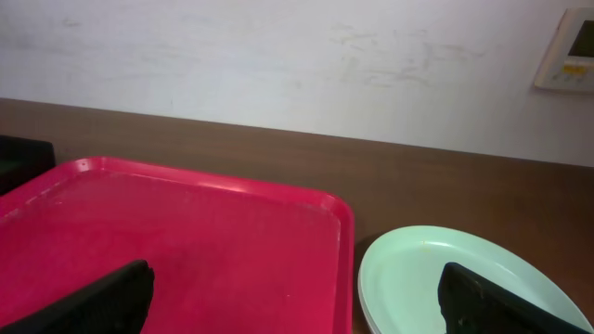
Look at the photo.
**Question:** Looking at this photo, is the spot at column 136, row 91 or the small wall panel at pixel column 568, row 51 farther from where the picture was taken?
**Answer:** spot at column 136, row 91

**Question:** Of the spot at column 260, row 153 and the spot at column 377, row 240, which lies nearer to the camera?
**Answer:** spot at column 377, row 240

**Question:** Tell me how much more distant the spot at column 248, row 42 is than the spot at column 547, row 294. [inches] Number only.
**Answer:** 10.4

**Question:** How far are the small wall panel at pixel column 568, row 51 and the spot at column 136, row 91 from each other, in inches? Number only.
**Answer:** 31.3

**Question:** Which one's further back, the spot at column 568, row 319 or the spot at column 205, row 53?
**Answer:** spot at column 205, row 53

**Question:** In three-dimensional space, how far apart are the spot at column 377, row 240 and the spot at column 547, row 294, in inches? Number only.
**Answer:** 6.7

